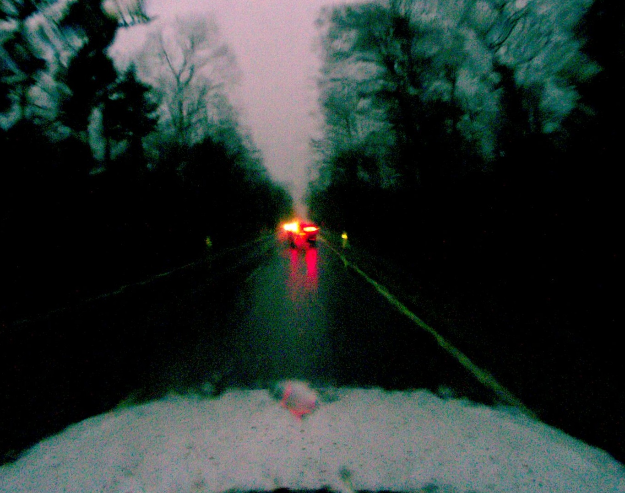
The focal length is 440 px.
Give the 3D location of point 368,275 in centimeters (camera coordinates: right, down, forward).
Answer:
(156, 81, 1251)

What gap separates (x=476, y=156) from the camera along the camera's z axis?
907 inches

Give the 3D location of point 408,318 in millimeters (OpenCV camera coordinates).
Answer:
(1594, 1175, 7499)

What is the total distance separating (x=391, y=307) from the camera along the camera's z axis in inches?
327

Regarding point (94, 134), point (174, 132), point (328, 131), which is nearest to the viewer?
point (94, 134)

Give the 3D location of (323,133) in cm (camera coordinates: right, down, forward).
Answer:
(87, -892, 3506)

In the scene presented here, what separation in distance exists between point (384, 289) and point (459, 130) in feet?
54.0

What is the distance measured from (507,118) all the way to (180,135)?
103 ft

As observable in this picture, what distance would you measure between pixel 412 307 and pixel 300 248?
21697 millimetres

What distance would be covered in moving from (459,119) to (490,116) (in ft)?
13.4

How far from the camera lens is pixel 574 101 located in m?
13.6

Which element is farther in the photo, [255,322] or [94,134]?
[94,134]

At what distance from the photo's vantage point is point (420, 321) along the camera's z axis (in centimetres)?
706

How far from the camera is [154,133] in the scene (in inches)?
1244

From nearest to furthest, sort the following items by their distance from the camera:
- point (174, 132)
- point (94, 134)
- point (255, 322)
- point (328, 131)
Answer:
point (255, 322) → point (94, 134) → point (328, 131) → point (174, 132)

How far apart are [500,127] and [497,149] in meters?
1.11

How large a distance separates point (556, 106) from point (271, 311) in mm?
12589

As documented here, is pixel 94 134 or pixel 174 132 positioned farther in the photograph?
pixel 174 132

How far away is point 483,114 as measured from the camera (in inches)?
763

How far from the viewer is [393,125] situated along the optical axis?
1379 inches

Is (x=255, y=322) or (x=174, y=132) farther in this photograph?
(x=174, y=132)

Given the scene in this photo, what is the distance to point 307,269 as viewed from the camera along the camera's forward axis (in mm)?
29500

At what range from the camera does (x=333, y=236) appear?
2717 centimetres
